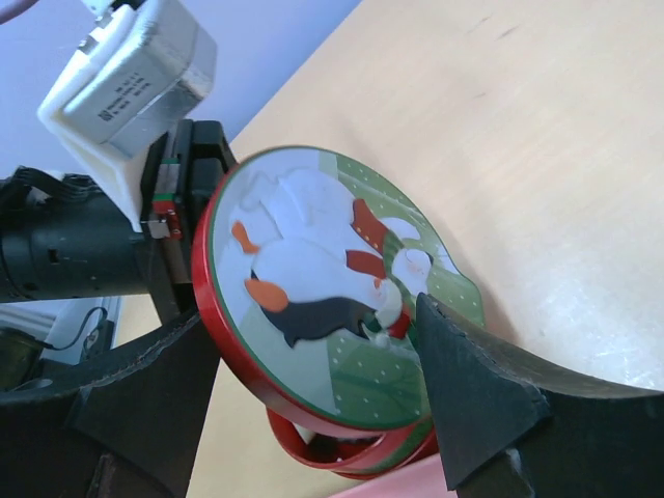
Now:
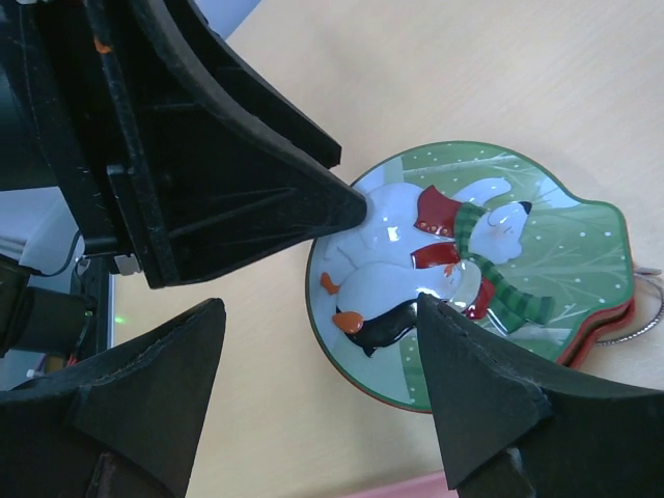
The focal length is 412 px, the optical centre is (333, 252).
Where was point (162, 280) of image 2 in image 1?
moved
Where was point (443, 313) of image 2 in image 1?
on the gripper
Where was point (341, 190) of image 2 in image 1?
moved
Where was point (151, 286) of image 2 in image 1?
moved
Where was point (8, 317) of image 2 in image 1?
[21, 375]
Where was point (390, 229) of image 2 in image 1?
moved
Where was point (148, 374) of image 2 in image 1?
on the gripper
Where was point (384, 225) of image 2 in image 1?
moved
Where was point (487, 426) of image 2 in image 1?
on the gripper
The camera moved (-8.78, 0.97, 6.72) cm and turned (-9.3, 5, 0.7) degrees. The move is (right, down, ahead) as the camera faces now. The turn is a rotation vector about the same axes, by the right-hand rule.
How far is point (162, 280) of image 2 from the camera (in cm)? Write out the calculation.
In image 1: it moved, so can't triangulate
Depth ~ 14.4 cm
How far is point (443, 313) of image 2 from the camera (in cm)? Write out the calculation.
In image 1: it moves with the camera, so can't triangulate
Depth ~ 12.0 cm
